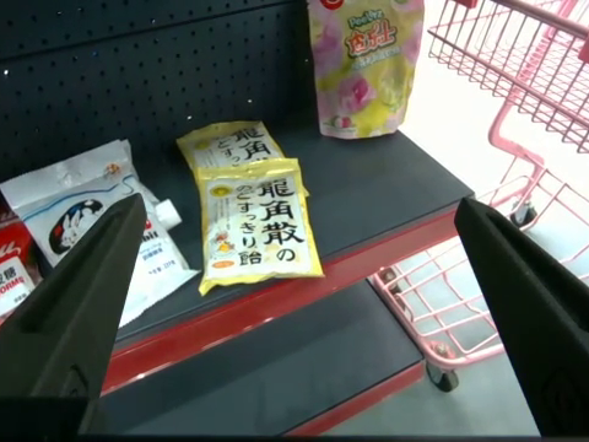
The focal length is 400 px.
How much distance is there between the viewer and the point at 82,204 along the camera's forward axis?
0.434 m

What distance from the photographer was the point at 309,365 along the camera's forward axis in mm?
766

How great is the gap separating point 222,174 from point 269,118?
16.3 centimetres

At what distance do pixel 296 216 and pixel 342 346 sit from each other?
422 mm

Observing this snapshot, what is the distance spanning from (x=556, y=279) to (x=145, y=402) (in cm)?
75.7

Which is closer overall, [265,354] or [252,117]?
[252,117]

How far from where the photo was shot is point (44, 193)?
17.38 inches

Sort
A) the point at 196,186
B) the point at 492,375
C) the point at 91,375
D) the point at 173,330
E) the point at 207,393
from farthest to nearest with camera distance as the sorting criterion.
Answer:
the point at 492,375 > the point at 207,393 > the point at 196,186 > the point at 173,330 > the point at 91,375

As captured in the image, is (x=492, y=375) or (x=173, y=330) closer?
(x=173, y=330)

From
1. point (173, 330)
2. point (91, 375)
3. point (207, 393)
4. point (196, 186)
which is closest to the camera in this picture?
point (91, 375)

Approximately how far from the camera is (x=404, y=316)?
32.31 inches

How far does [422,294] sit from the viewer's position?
1.015 metres

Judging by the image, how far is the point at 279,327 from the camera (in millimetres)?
814

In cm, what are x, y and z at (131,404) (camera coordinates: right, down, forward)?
(-29.2, 32.9, 69.7)

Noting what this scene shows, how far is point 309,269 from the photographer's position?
1.397ft

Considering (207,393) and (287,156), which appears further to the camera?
(207,393)

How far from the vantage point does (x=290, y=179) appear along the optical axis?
515 mm

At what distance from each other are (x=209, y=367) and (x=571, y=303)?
2.430ft

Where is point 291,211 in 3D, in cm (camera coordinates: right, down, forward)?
(-0.5, -1.0, 47.5)

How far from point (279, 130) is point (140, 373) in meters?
0.392

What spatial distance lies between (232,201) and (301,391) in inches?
16.91

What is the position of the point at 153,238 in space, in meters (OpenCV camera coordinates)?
(-0.152, 0.020, 0.425)

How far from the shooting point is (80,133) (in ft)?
1.692
